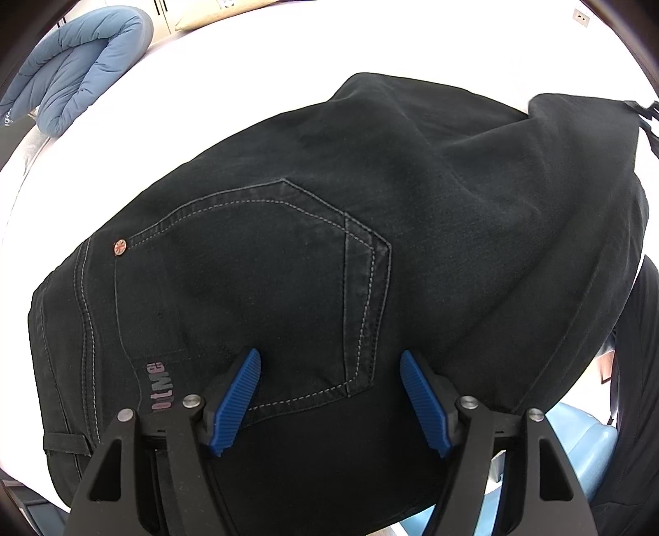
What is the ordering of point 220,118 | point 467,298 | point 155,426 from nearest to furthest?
point 155,426, point 467,298, point 220,118

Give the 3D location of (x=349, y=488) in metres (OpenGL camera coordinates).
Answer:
(0.010, -0.110, -0.105)

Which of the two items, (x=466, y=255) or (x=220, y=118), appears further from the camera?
(x=220, y=118)

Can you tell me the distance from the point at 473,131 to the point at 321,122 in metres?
0.116

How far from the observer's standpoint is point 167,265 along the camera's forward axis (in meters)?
0.131

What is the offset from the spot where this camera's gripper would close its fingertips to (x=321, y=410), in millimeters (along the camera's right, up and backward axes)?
(-5, -28, 14)

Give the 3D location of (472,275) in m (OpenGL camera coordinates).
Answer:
(0.070, 0.004, -0.113)

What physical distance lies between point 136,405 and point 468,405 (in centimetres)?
17.7

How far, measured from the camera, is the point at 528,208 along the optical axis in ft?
0.391

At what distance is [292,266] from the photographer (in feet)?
0.413

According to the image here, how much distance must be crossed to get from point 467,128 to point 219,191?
0.183 meters

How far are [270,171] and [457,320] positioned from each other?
0.435ft

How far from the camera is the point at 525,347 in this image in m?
0.106

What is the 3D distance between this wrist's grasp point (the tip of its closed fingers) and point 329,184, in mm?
89

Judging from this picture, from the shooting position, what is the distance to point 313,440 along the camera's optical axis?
0.370 ft

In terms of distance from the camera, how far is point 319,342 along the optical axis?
122mm

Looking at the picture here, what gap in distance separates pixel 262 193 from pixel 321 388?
10.8cm

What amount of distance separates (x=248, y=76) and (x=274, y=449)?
0.365 metres

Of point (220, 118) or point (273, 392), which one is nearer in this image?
point (273, 392)

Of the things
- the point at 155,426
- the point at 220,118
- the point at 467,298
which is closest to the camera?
the point at 155,426

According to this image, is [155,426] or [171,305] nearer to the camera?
[155,426]

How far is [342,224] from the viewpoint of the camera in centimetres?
12.8

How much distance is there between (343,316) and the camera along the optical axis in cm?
12.2

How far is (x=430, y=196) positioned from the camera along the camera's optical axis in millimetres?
124

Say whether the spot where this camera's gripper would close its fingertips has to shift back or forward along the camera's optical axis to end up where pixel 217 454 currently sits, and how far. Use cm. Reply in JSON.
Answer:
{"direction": "back", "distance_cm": 7.0}

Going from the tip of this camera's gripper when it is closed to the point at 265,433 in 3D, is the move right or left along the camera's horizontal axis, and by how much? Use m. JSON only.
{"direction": "left", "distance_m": 0.034}

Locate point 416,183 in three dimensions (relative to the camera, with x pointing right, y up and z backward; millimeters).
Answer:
(47, 55, -127)
